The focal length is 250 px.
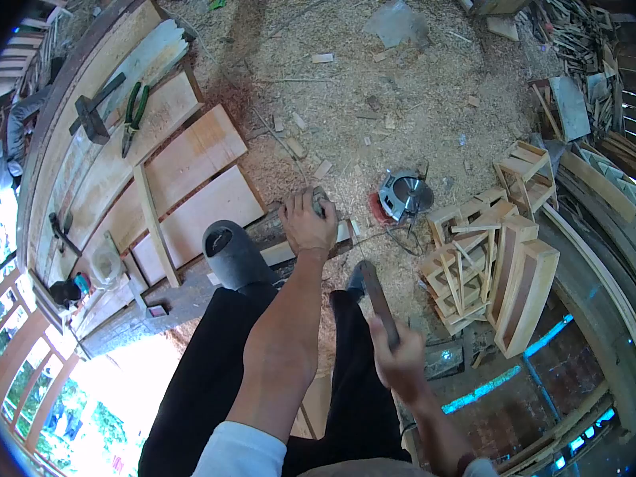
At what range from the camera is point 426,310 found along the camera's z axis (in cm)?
121.0

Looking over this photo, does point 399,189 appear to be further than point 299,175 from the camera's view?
No

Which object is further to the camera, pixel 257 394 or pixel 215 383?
pixel 215 383

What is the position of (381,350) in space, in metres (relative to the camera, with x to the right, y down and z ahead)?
(0.076, 0.137, 0.269)

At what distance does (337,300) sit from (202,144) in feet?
2.266

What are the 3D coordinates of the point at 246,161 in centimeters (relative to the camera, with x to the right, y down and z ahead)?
(-27.6, -29.3, 88.2)

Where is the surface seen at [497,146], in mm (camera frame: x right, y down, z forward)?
(842, -438, 866)

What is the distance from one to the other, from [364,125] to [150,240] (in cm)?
86.1

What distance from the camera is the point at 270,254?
1.623 feet

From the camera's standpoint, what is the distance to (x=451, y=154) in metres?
0.924

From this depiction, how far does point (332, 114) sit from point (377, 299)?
809 mm

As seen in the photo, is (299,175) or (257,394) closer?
(257,394)

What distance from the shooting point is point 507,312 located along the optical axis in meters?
0.774

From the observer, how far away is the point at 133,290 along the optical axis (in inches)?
23.68

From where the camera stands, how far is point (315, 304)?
1.028 feet

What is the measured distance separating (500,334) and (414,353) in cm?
93.7

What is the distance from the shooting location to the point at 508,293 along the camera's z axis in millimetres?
763

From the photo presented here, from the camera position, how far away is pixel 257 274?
456 mm

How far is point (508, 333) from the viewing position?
30.38 inches

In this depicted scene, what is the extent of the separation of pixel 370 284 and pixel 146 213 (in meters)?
0.540

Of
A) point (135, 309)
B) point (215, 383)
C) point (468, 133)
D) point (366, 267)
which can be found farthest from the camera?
point (468, 133)

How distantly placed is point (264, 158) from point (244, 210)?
0.485 meters

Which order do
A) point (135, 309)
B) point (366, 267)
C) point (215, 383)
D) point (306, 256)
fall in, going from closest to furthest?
1. point (215, 383)
2. point (366, 267)
3. point (306, 256)
4. point (135, 309)
